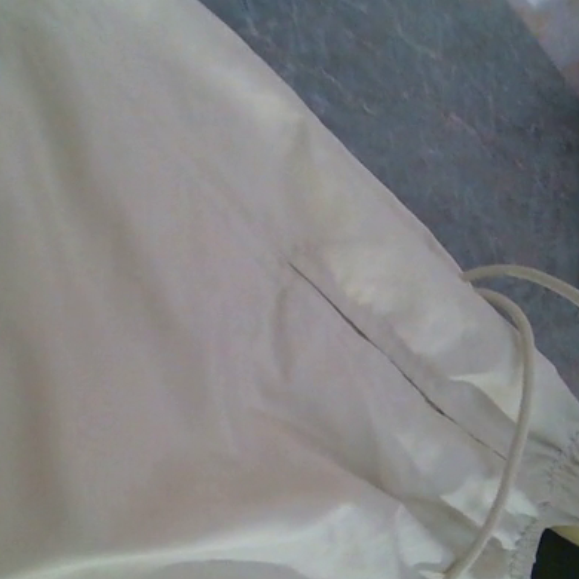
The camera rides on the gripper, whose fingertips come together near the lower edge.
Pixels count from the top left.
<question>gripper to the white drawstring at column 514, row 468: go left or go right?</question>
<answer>Right</answer>
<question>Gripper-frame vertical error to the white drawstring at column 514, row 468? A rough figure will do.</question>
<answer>101 mm down</answer>
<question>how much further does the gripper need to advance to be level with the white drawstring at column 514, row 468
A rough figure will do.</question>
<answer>154 mm</answer>
